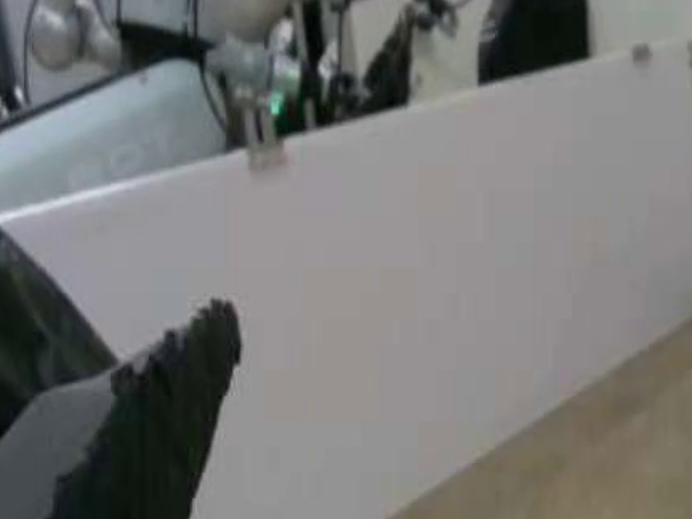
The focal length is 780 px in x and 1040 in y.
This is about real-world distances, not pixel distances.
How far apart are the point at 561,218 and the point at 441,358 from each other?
276 millimetres

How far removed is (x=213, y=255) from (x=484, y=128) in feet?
1.341

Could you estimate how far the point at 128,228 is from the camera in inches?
33.31

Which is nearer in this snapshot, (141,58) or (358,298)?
(358,298)

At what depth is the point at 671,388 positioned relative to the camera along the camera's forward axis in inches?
46.21

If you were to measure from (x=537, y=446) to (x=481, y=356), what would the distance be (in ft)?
0.443

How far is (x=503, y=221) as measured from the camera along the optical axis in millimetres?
1118

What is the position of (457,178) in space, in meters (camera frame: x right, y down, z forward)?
(0.154, -0.083, 1.068)

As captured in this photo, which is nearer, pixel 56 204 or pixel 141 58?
pixel 56 204

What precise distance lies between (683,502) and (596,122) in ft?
1.610

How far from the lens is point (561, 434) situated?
113.2 centimetres

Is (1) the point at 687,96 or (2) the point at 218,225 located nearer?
(2) the point at 218,225

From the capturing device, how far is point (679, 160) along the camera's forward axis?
52.76 inches

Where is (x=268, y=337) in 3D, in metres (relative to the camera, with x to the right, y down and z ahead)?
(-0.085, 0.068, 0.932)

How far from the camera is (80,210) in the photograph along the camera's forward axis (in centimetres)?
82.3

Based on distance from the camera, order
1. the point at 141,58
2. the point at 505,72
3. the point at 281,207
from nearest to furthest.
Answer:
the point at 281,207 < the point at 141,58 < the point at 505,72

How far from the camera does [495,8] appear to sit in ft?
5.690

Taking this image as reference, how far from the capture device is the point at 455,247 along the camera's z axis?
1.071 meters

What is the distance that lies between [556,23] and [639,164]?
0.407m

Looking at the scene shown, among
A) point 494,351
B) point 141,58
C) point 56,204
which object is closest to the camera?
point 56,204

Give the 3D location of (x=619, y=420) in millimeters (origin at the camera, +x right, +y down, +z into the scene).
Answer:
(415, 183, 1132)

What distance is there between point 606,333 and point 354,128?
542 mm

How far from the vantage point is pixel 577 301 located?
1.208m
